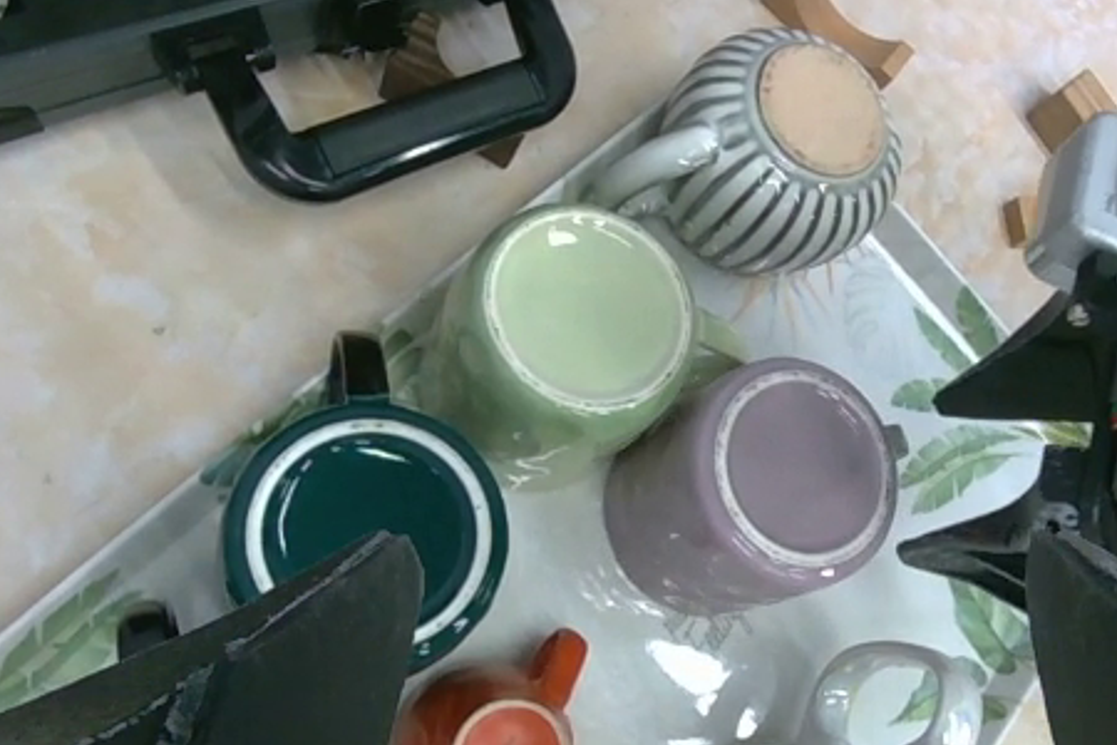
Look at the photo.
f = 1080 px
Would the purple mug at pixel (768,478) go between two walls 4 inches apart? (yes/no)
yes

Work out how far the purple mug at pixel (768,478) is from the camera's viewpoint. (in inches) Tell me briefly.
The purple mug at pixel (768,478) lies at roughly 14.6 inches from the camera.

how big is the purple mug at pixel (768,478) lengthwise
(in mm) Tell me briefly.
The actual length of the purple mug at pixel (768,478) is close to 115 millimetres.

